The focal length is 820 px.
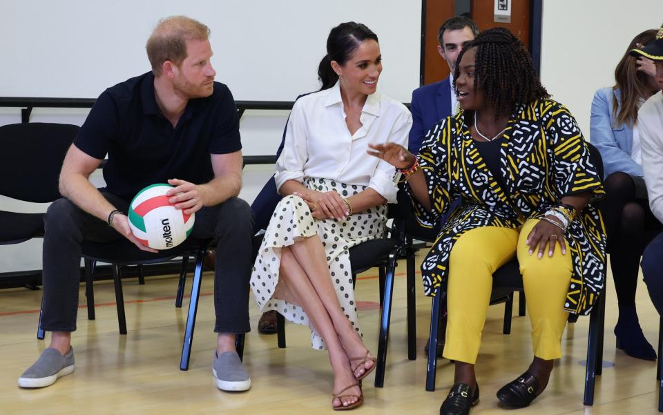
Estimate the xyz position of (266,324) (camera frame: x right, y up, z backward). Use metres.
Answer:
(-0.28, -0.51, -3.56)

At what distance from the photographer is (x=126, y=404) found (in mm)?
2582

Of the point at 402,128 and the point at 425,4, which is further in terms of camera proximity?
the point at 425,4

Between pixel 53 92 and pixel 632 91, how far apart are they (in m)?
2.95

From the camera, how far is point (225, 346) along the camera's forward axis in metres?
2.86

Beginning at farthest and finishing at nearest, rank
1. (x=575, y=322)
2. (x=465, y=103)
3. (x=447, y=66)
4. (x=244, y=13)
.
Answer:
(x=447, y=66), (x=244, y=13), (x=575, y=322), (x=465, y=103)

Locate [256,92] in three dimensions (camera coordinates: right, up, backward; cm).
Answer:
(-46, 71, -508)

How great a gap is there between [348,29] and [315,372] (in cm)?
133

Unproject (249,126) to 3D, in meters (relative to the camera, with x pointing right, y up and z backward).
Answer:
(-0.51, 0.51, -5.10)

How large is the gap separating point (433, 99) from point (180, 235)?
141cm

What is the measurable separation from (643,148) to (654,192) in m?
0.17

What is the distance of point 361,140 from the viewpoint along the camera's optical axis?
318 cm

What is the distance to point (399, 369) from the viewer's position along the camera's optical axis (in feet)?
9.92

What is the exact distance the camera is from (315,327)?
2.80 metres

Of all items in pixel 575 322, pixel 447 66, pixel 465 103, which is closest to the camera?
pixel 465 103

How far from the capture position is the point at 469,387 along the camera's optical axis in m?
2.52

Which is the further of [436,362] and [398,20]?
[398,20]

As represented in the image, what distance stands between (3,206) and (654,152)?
3.24 m

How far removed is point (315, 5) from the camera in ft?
17.3

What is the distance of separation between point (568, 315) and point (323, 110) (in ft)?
4.04

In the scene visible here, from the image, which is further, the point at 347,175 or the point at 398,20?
the point at 398,20

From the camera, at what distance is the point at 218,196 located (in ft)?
9.57

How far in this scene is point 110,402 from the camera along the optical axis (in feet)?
8.55
